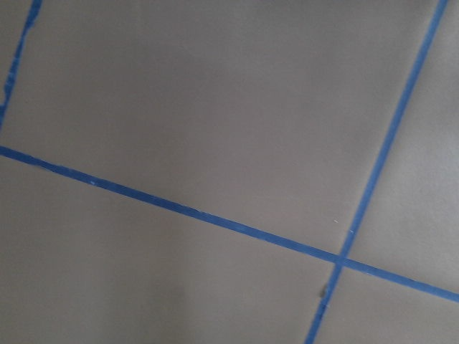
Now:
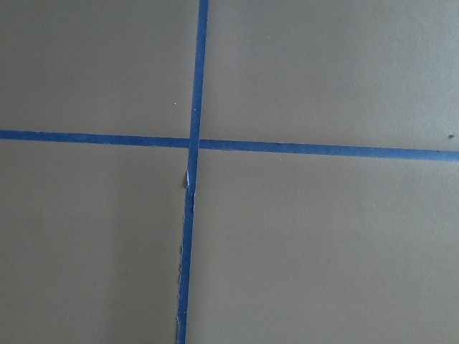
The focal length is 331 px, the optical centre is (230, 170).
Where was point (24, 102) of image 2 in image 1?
[193, 178]
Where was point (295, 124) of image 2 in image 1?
[430, 267]
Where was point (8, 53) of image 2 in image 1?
[187, 122]
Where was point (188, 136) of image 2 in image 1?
[337, 253]
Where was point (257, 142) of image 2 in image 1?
[395, 275]
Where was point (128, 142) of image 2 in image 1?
[283, 243]
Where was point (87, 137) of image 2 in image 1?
[246, 228]
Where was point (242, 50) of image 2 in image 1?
[409, 189]
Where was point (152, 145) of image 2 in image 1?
[303, 252]
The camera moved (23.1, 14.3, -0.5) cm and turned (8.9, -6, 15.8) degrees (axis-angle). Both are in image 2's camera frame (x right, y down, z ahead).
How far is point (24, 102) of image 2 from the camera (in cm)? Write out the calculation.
In image 1: (193, 178)
Lens distortion: small
With the camera's turn undone = (193, 178) rotated by (-8.9, 6, -15.8) degrees = (238, 234)
Shift in x = 238 - 24 = 214 px
Pixels from centre = 238 - 230 = 8 px
Depth = (focal length × move right - pixels from centre × move ahead) / shift = (331 × 23.1 - 8 × (-0.5)) / 214 = (7646.1 - (-4)) / 214 = 7650.1 / 214 = 35.7 cm
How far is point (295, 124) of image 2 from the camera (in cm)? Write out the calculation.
In image 1: (430, 267)
Lens distortion: small
With the camera's turn undone = (430, 267) rotated by (-8.9, 6, -15.8) degrees = (522, 263)
Shift in x = 522 - 295 = 227 px
Pixels from centre = 522 - 230 = 292 px
Depth = (focal length × move right - pixels from centre × move ahead) / shift = (331 × 23.1 - 292 × (-0.5)) / 227 = (7646.1 - (-146)) / 227 = 7792.1 / 227 = 34.3 cm
